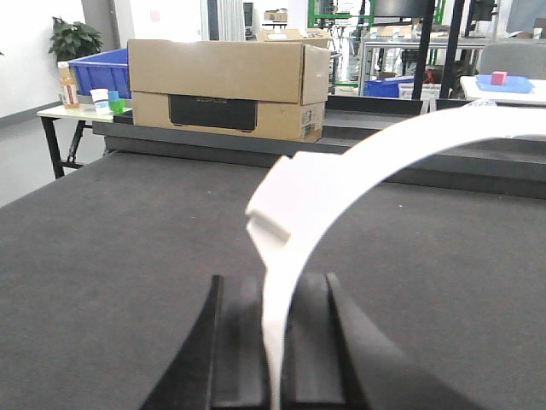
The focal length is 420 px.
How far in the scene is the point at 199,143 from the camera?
3.446 feet

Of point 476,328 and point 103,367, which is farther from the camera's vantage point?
point 476,328

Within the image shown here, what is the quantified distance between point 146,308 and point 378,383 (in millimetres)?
549

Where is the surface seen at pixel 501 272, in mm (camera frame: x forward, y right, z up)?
(633, 343, -122)

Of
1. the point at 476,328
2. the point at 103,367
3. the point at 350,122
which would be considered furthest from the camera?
the point at 350,122

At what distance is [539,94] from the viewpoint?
186.2 cm

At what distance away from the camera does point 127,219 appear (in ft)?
2.620

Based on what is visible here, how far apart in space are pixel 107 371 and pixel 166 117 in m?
0.733

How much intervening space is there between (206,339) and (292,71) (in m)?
0.910

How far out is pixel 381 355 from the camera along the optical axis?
0.078 m

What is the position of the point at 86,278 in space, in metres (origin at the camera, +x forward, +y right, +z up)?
(0.633, -0.279, -0.131)

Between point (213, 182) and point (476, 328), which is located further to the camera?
point (213, 182)

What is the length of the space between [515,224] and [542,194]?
0.472 feet

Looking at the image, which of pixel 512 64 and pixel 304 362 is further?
pixel 512 64

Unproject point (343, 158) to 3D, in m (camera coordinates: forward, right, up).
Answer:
(0.106, 0.018, 0.008)

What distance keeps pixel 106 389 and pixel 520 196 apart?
2.701 feet

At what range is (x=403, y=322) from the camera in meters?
0.540

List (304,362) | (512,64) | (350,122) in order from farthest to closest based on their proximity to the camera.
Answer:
(512,64) → (350,122) → (304,362)

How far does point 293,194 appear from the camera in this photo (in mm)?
105

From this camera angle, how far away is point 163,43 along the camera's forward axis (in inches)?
40.09

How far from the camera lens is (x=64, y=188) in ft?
3.106

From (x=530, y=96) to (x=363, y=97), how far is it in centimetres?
74.5

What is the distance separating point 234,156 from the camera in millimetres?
1044
